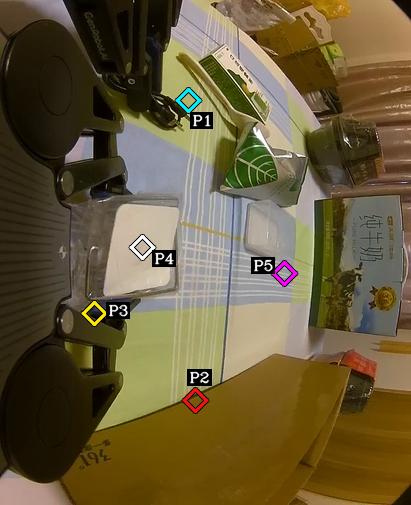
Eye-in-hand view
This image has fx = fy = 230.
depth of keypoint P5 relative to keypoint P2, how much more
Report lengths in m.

0.145

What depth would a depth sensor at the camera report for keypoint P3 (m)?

0.097

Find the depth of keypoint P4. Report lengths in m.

0.126

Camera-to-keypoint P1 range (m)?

0.210

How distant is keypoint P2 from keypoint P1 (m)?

0.306

